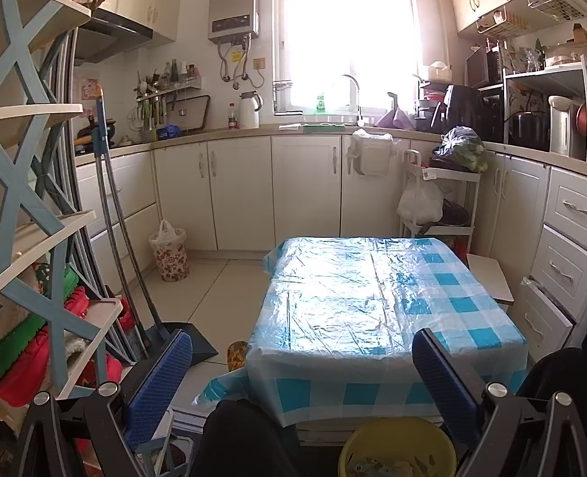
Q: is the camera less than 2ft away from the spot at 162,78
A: No.
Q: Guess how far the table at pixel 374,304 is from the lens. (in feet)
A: 1.7ft.
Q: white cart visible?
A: Yes.
